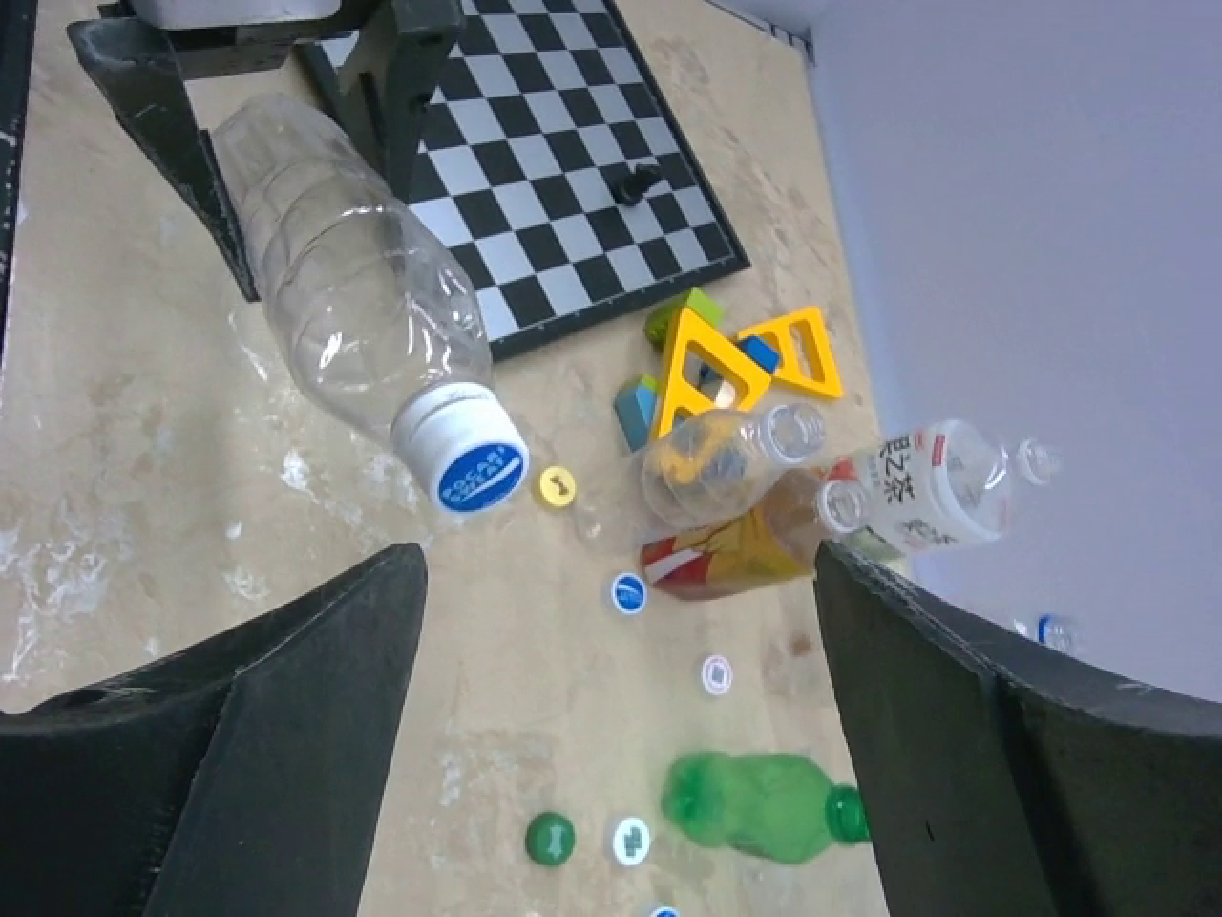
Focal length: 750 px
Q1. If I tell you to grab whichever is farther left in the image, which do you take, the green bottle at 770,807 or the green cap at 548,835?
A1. the green cap

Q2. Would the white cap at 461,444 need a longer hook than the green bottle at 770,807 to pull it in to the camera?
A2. no

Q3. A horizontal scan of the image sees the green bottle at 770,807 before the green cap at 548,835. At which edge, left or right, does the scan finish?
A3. left

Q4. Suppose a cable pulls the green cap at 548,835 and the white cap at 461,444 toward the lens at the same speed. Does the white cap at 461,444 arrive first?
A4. yes

